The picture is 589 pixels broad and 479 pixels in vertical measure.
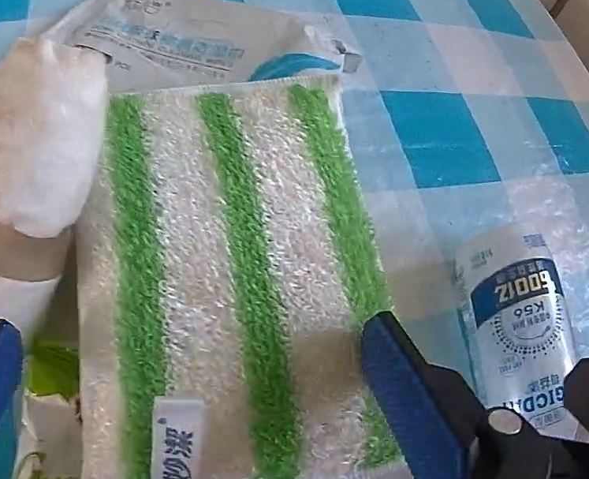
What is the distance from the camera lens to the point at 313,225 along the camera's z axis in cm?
13.5

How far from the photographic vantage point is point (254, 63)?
0.191m

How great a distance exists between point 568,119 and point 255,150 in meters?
0.248

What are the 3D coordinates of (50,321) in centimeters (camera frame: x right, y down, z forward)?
(-7.1, 2.6, 12.9)

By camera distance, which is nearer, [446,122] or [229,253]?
[229,253]

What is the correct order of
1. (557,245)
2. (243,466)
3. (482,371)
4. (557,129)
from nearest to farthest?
(243,466)
(482,371)
(557,245)
(557,129)

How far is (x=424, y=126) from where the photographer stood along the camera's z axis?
0.761 feet

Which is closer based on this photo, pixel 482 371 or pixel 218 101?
pixel 218 101

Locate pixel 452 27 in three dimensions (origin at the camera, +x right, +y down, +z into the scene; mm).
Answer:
(107, -131, 279)

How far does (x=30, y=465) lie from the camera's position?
10.9cm

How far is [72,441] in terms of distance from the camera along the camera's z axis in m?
0.114

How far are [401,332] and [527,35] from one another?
0.988ft

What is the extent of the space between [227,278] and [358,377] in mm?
43

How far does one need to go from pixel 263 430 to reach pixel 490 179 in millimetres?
177

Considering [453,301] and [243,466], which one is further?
[453,301]

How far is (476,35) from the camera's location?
284 millimetres

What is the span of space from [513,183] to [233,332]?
18.4 centimetres

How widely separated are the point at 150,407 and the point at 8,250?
5.3cm

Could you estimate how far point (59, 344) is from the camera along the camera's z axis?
5.14 inches

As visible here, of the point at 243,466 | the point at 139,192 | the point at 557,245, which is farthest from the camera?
the point at 557,245

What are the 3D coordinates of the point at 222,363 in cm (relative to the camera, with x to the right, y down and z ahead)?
(-1.7, 3.1, 11.6)

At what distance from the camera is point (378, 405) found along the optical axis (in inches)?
4.72

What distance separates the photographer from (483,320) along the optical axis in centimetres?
16.8
